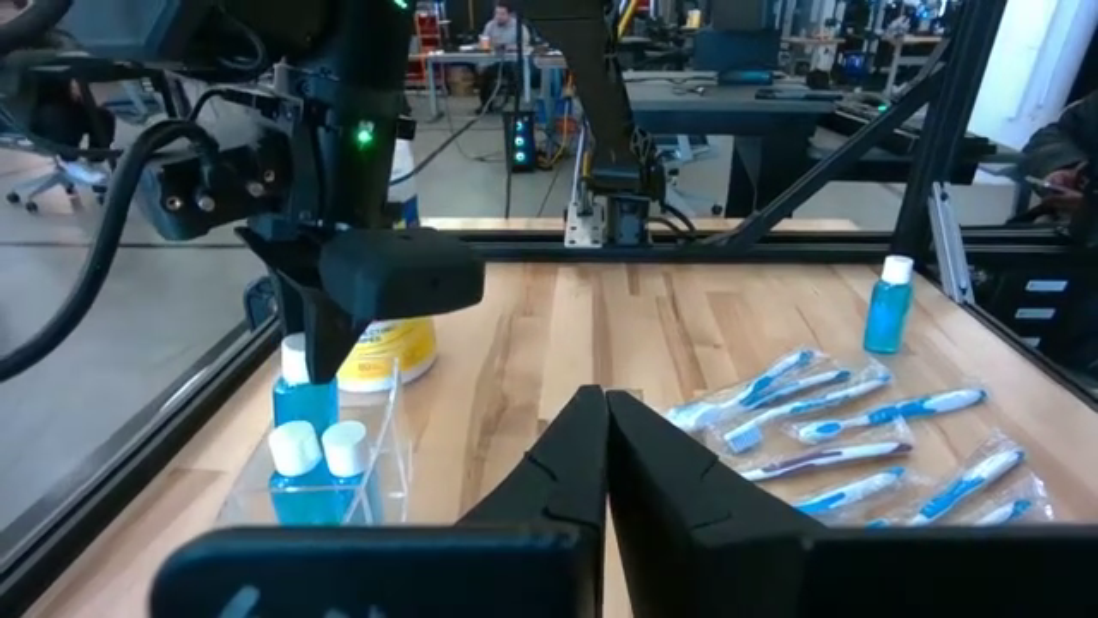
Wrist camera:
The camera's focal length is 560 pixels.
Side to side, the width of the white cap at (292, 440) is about 2.4 centimeters.
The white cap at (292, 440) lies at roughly 29.6 centimeters from the camera.
